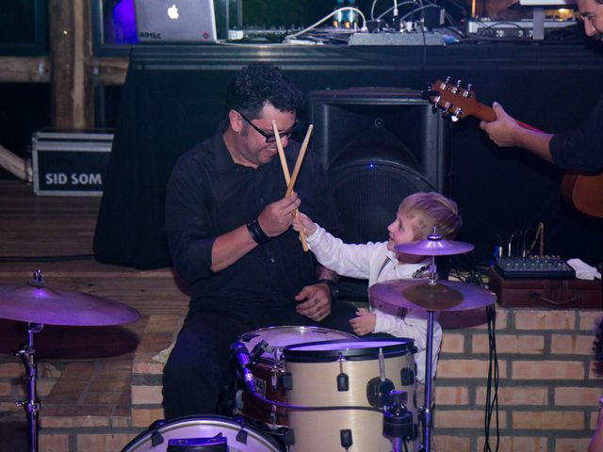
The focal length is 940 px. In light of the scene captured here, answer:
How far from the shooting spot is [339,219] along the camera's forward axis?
3.41 metres

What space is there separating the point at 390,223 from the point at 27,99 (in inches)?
160

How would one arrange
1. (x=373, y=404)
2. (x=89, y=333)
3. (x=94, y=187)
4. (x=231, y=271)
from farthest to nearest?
(x=94, y=187), (x=89, y=333), (x=231, y=271), (x=373, y=404)

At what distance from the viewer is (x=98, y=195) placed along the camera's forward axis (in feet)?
19.7

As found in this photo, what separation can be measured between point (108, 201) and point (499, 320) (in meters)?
1.72

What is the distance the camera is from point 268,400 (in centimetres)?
258

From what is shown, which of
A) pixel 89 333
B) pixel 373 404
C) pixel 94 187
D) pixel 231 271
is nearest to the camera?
pixel 373 404

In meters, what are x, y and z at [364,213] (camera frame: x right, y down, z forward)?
(0.23, -0.05, 3.39)

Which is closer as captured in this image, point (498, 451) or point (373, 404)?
point (373, 404)

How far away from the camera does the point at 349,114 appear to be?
3.44 meters

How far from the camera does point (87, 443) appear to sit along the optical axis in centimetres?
335

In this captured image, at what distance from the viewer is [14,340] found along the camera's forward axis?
3.81 meters

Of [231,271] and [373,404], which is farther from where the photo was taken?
[231,271]

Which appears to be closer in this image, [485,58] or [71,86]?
[485,58]

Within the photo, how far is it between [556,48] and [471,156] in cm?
55

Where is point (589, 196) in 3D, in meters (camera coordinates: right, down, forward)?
(1.10, -0.11, 3.59)

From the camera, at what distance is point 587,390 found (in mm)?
3578

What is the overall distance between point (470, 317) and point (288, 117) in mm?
1052

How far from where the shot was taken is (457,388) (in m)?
3.54

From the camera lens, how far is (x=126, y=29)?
654cm

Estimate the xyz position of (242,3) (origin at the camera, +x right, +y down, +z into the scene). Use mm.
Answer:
(-398, -1505, 6340)

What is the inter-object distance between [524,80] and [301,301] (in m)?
1.40

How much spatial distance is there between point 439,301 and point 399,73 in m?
1.65
